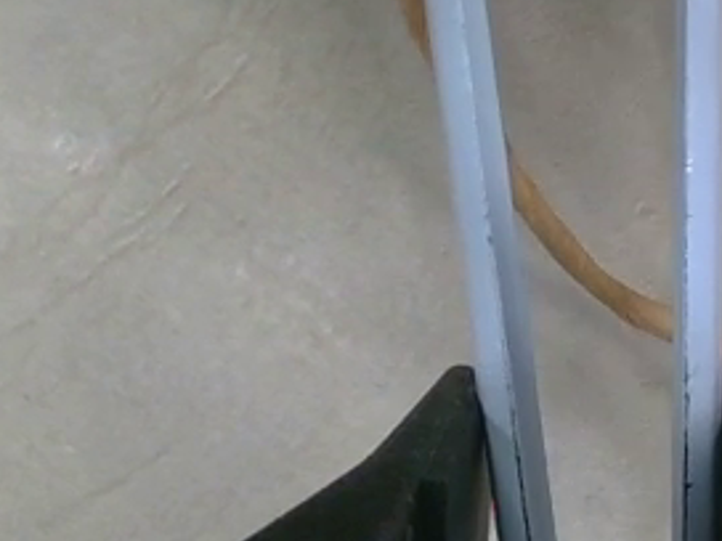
Between the point at (444, 486) and the point at (205, 346), the greater distance from the camera belongs to the point at (205, 346).
The distance from the point at (444, 486) to the point at (184, 202) is 113 millimeters.
From where the picture was taken, the point at (205, 369) is about 209 millimeters away.
The estimated depth of the point at (625, 489) from the camera is 190 millimeters.
The scene depth at the point at (88, 444) is 218 millimeters.
The point at (184, 202) is at a depth of 205 millimeters.
